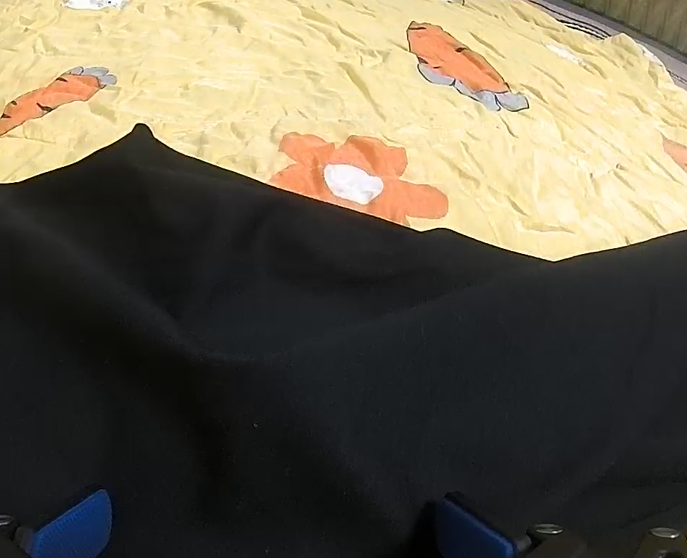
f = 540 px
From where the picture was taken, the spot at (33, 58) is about 0.32 meters away.
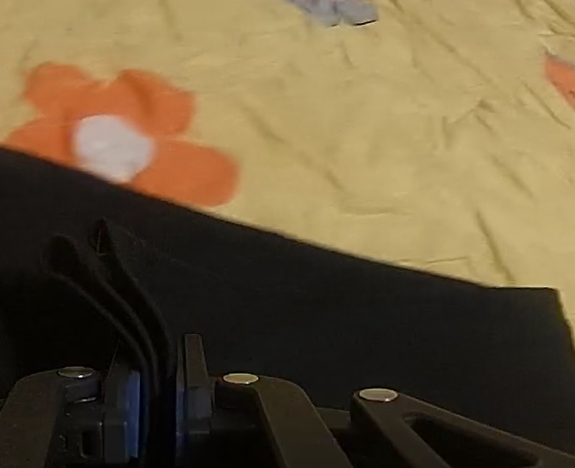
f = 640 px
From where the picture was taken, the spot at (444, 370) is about 0.23 meters away.
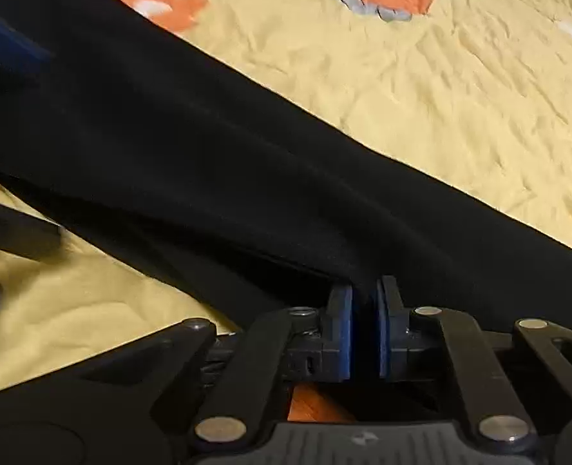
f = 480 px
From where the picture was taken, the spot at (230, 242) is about 0.17 meters away.
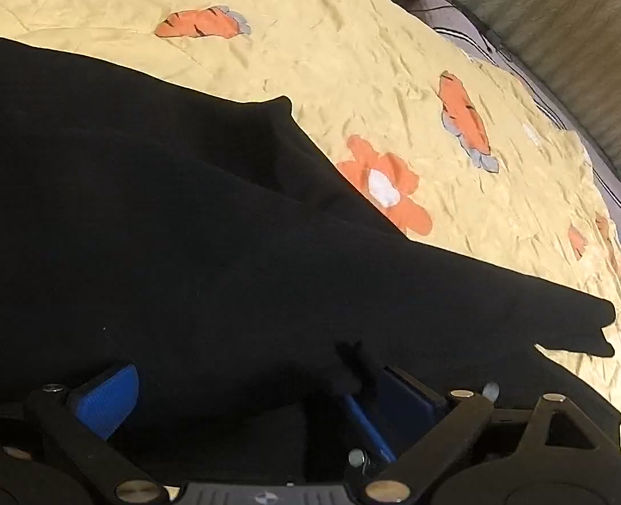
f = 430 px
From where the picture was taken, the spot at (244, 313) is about 0.17 meters away.
